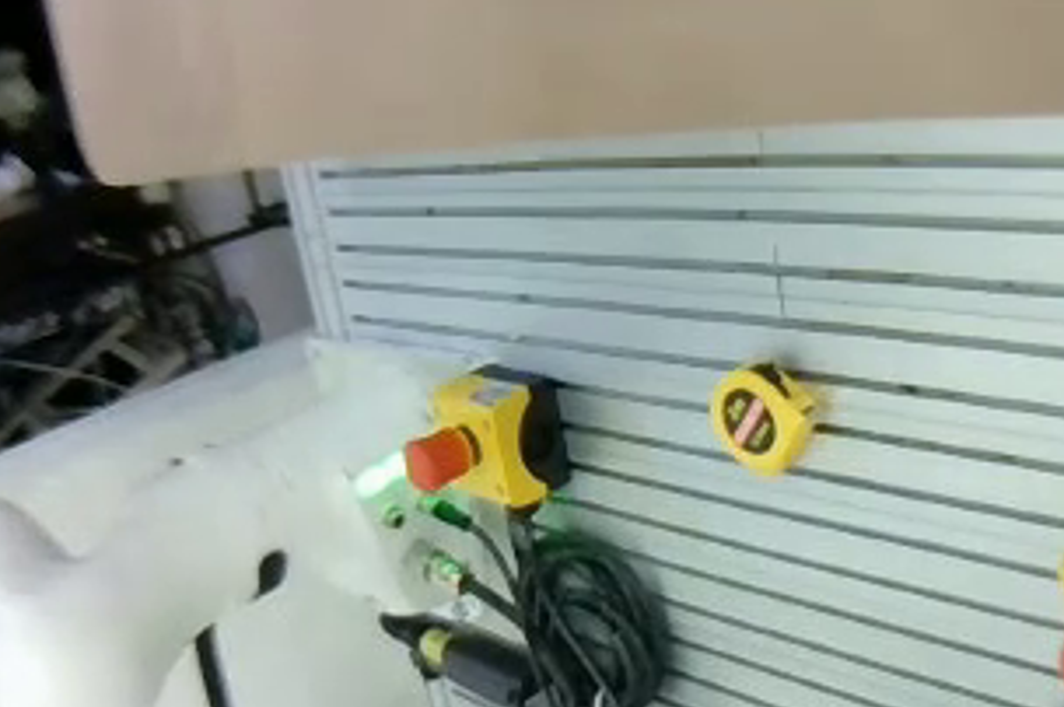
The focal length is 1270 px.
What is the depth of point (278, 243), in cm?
270.1
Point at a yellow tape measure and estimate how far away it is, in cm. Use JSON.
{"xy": [764, 411], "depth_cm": 71.2}
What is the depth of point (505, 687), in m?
1.000
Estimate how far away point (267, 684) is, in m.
1.897
